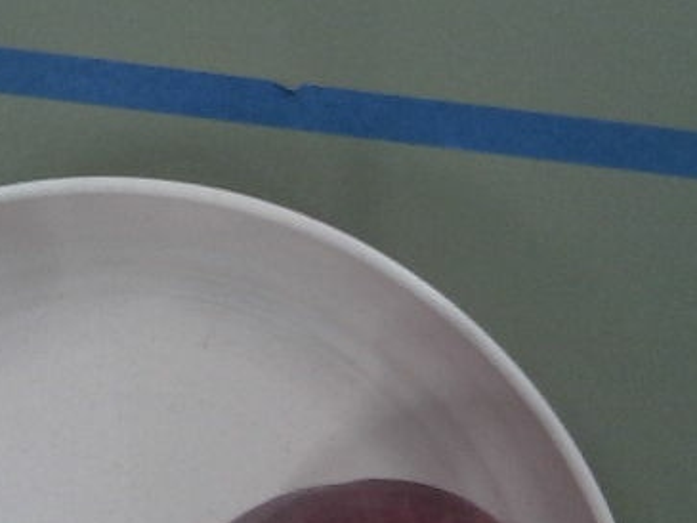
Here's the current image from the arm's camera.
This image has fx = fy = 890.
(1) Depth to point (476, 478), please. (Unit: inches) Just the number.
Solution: 6.9
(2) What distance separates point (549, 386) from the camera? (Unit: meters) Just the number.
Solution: 0.188
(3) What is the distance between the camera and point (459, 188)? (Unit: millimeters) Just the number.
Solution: 189
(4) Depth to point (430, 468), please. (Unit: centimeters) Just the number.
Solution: 17.8
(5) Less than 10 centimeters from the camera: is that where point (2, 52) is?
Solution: no
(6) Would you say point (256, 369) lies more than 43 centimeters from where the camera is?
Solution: no
